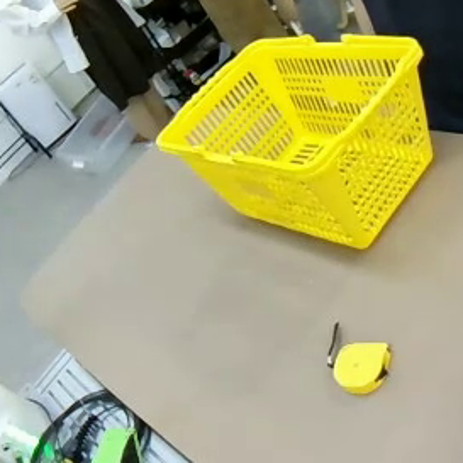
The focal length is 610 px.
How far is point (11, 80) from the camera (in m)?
3.94
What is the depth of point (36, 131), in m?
4.20
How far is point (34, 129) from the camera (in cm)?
418.2
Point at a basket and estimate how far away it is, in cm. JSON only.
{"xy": [306, 131], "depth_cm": 103.8}
